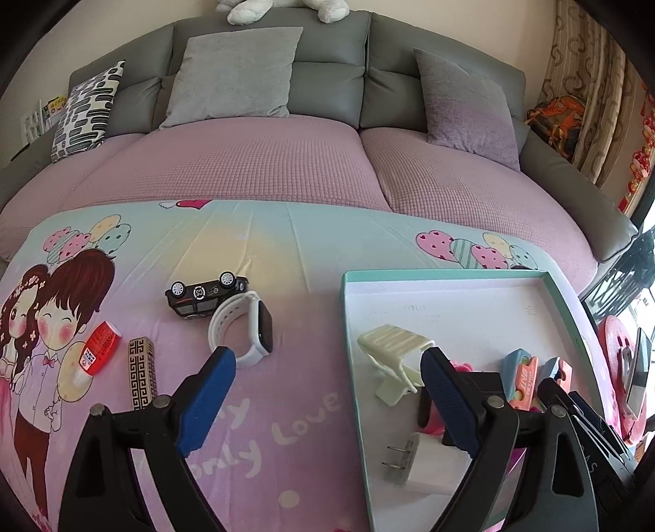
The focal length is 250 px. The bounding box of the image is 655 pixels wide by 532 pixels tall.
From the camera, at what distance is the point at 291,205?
12.56 inches

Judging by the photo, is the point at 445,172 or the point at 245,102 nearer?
the point at 445,172

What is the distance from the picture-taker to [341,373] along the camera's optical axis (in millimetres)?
186

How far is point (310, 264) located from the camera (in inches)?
9.91

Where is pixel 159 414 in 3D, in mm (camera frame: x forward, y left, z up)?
(58, 52, -41)

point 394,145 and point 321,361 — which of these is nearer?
point 321,361

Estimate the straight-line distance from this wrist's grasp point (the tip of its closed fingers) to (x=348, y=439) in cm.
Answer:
8.3

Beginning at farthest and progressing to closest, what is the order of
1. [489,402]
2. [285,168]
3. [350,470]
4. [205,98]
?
[205,98] → [285,168] → [350,470] → [489,402]

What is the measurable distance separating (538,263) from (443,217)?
0.630 ft

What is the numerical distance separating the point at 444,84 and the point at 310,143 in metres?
0.533

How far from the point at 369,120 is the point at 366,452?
2.975 ft

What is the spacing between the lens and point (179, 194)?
33.2cm

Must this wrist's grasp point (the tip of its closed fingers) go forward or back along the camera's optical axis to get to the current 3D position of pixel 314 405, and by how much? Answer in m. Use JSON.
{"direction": "forward", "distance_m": 0.038}

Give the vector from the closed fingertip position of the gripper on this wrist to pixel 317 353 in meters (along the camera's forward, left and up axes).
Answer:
(0.065, 0.007, -0.022)

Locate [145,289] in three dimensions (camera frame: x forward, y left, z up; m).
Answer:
(0.206, 0.183, -0.008)

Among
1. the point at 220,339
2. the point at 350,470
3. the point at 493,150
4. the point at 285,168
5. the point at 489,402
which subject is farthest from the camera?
the point at 493,150

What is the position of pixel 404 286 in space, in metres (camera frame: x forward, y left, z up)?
(0.231, -0.074, -0.005)

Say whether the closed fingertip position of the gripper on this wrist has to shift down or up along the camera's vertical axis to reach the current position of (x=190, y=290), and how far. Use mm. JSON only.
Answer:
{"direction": "up", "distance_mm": 28}

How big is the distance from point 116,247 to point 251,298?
0.219 m

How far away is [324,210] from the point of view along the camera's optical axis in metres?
0.319

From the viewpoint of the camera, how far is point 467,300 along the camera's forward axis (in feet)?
0.776

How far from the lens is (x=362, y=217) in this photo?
12.50 inches

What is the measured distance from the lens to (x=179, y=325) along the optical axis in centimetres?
19.2

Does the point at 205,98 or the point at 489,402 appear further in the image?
the point at 205,98

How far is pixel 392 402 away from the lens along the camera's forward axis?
0.160m

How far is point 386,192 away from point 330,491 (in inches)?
17.96

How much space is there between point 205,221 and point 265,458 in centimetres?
26.4
